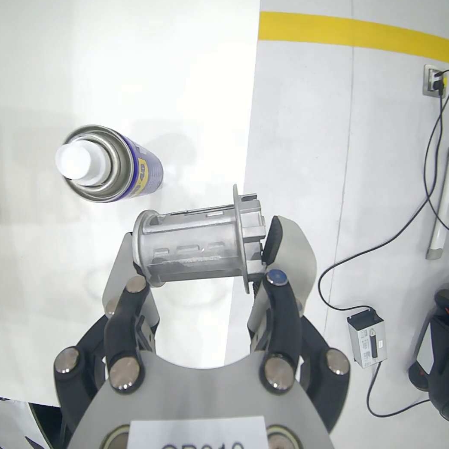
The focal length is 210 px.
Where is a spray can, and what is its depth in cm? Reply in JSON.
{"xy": [114, 165], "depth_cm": 11.7}
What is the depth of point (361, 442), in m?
1.057
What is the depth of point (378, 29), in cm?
68.2
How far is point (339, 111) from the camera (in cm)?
72.3
